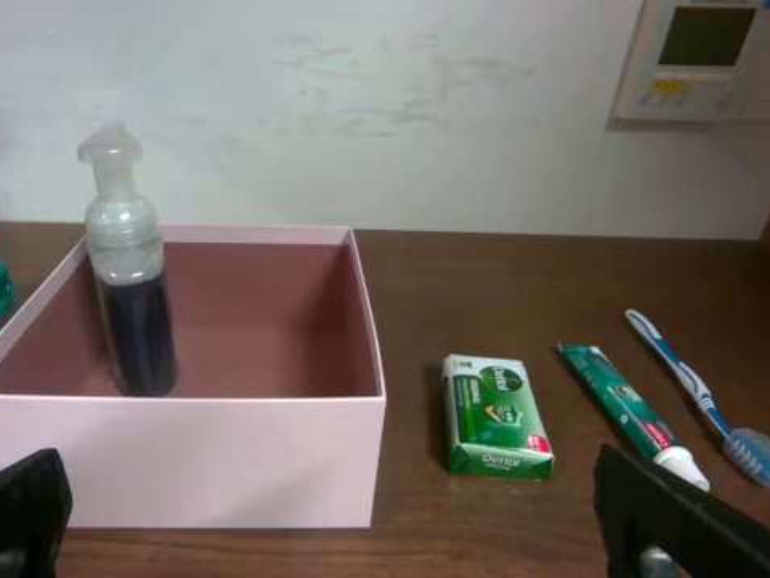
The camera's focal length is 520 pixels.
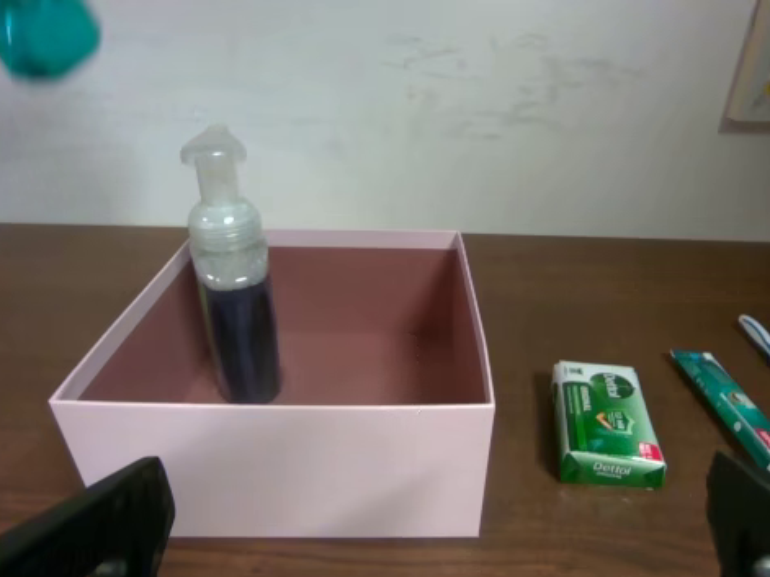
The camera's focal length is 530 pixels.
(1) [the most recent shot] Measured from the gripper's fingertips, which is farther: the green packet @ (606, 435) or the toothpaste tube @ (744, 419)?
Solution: The toothpaste tube.
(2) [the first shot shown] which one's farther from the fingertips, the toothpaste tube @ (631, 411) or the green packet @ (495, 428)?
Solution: The toothpaste tube.
